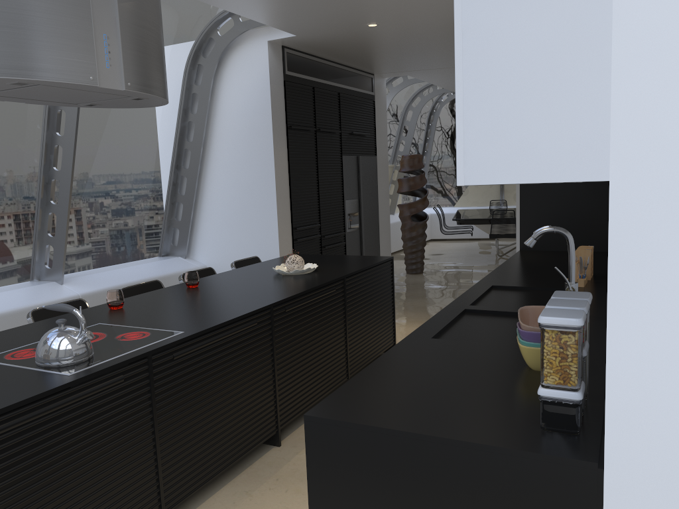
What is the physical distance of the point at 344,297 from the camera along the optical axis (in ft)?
13.7

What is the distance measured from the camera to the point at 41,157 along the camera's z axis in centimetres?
498

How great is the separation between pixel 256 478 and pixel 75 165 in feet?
11.6

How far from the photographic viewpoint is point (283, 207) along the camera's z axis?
611 centimetres

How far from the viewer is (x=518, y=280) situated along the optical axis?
3697 millimetres

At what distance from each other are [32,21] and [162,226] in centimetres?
459

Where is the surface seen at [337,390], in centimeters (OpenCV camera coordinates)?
(-1, 45, 194)

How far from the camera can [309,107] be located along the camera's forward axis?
6520mm

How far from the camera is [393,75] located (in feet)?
26.6

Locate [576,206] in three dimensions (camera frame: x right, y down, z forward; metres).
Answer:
(1.94, -0.39, 4.81)

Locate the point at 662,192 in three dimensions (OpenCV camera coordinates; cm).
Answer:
(70, -13, 128)

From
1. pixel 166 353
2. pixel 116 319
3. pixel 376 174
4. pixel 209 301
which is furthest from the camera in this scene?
pixel 376 174

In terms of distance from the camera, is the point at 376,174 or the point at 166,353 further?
the point at 376,174

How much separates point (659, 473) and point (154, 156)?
5.65 metres

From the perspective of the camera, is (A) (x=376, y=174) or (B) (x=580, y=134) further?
(A) (x=376, y=174)

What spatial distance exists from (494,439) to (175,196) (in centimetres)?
555

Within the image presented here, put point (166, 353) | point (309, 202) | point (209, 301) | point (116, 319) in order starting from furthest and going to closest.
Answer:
point (309, 202) → point (209, 301) → point (116, 319) → point (166, 353)

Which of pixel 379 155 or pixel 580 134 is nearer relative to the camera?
pixel 580 134

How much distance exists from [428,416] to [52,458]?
4.45 ft

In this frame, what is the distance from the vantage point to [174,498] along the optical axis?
2650mm

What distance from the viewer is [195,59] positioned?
6110 millimetres

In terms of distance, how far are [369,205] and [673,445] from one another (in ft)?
21.9

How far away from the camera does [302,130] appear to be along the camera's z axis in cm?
639
